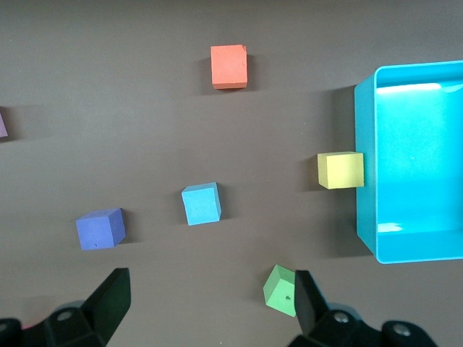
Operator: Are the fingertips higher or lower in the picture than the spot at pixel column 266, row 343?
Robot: Higher.
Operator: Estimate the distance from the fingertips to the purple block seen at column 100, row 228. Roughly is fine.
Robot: 42 centimetres.
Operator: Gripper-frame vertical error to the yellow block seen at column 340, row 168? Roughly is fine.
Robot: Up: 3 centimetres.
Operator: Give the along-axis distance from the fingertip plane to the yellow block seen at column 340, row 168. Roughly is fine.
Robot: 33 centimetres.
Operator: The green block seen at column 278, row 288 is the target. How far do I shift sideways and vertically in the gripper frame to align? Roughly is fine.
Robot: Right: 10 centimetres, down: 19 centimetres.
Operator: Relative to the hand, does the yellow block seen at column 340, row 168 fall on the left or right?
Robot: Right.
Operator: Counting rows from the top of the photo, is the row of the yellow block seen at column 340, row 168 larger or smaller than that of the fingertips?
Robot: Smaller.
